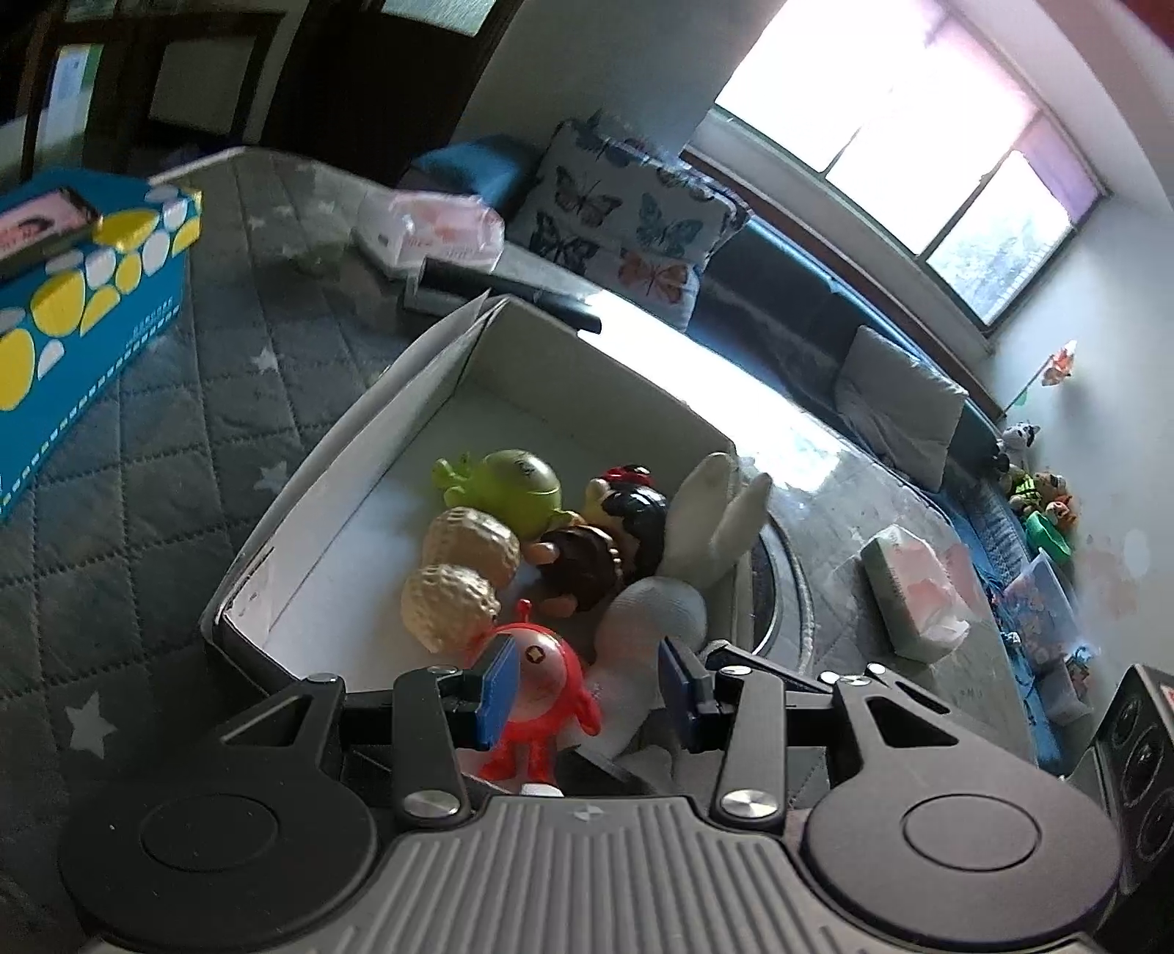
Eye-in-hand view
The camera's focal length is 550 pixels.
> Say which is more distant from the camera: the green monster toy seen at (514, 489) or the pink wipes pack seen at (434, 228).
The pink wipes pack is deeper.
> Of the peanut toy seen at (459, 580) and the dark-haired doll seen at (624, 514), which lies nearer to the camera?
Closer: the peanut toy
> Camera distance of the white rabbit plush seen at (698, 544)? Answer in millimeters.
Maybe 278 millimeters.
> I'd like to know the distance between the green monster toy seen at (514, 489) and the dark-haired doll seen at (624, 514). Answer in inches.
Approximately 2.3 inches.
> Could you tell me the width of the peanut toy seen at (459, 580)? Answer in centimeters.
I'd estimate 3.4 centimeters.
